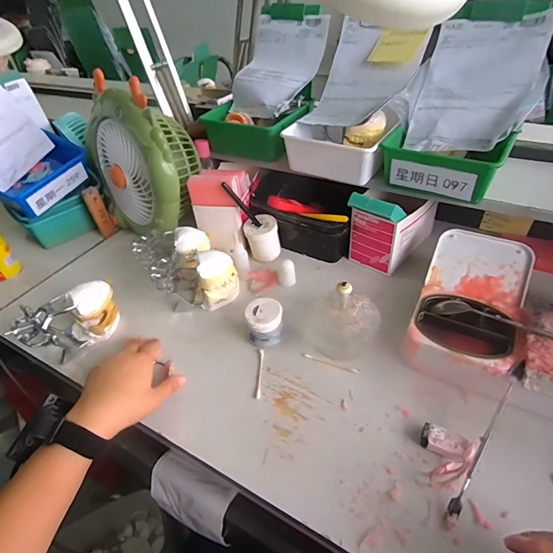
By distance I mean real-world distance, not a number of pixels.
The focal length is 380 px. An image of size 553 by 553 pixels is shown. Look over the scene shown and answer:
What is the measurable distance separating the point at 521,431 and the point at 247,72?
0.686 meters

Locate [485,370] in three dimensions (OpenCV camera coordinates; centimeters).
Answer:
(23.3, 10.5, 42.1)

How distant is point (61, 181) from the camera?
0.683 metres

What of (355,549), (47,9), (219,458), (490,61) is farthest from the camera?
(47,9)

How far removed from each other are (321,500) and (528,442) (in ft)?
0.711

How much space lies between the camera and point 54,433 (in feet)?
1.203

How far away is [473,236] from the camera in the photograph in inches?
21.53

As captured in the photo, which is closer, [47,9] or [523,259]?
[523,259]

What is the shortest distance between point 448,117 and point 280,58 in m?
0.326

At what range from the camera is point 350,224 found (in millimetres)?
599

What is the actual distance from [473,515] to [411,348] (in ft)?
0.553

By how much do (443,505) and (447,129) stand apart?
1.495 feet

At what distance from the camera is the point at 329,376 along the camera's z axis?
18.80 inches

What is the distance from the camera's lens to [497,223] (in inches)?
26.10

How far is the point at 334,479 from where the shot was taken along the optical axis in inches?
15.13

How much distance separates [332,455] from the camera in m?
0.404

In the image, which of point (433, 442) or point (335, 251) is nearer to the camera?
point (433, 442)

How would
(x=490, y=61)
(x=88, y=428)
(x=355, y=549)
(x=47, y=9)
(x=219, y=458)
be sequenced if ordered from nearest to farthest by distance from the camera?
(x=355, y=549)
(x=88, y=428)
(x=219, y=458)
(x=490, y=61)
(x=47, y=9)

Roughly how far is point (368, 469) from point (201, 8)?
6.813 feet

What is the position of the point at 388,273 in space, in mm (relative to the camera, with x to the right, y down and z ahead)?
(183, -5, 614)

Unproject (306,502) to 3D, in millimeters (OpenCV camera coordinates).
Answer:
(29, 222, 372)

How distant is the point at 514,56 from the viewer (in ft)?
1.602
